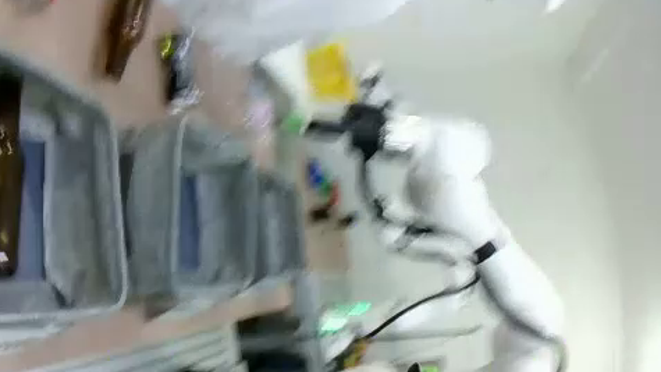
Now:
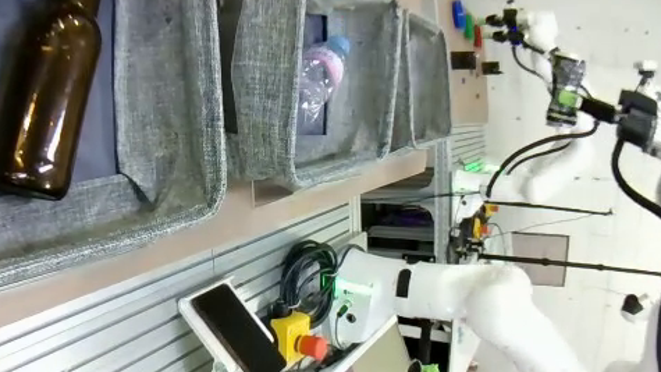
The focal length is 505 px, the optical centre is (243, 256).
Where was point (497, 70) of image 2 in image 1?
[353, 222]
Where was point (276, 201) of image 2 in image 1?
[163, 315]
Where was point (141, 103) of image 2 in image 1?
[62, 230]
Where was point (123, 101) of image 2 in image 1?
[49, 228]
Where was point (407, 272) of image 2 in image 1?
out of view
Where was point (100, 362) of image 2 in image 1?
out of view
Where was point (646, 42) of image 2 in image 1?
[497, 171]
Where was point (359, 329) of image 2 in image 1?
out of view
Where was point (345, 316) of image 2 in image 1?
out of view
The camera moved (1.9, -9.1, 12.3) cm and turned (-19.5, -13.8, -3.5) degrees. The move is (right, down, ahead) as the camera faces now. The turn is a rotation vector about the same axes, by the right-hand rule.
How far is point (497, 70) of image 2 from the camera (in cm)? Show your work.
Match in image 1: (353, 222)
Lens distortion: too large to triangulate
Estimated depth ≈ 220.2 cm
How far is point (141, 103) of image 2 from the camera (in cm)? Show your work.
Match in image 1: (62, 230)
Lens distortion: too large to triangulate
Estimated depth ≈ 38.1 cm
